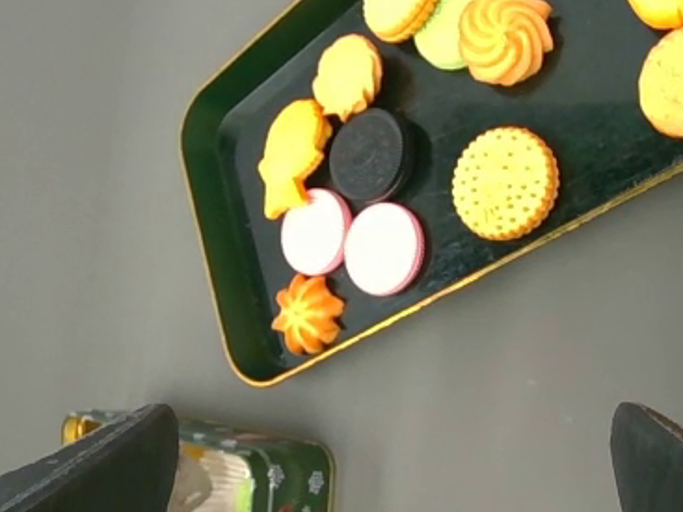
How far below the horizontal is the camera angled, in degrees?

Around 48 degrees

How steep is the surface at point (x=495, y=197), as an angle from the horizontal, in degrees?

Around 1 degree

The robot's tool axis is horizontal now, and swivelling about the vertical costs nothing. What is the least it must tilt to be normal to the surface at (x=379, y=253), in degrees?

Around 89 degrees

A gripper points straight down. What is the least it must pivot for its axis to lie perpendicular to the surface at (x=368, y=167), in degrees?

Around 2 degrees

